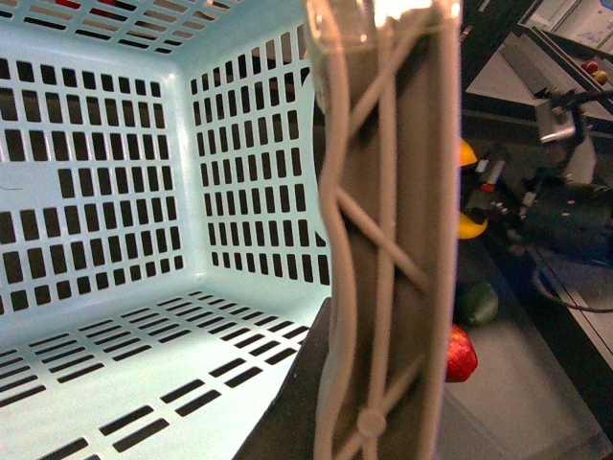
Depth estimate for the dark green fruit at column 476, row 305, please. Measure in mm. Maybe 598 mm.
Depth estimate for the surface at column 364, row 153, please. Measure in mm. Maybe 72 mm.
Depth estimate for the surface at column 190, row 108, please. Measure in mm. Maybe 341 mm.
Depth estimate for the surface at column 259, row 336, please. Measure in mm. Maybe 268 mm.
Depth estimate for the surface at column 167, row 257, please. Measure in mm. Maybe 343 mm.
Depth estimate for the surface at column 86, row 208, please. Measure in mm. Maybe 300 mm.
